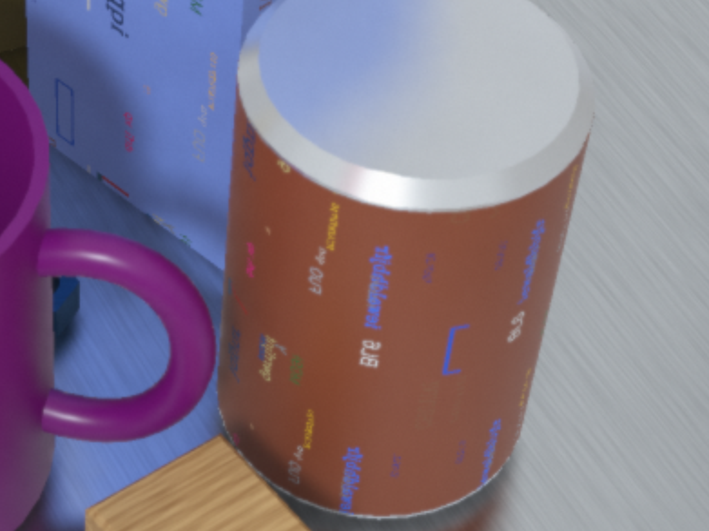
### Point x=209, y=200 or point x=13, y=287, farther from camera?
point x=209, y=200

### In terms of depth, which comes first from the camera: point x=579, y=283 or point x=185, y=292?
point x=185, y=292

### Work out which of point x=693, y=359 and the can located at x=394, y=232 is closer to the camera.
the can located at x=394, y=232

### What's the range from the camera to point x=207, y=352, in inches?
approx. 18.0 in

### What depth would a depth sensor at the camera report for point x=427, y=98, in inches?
approx. 17.2 in

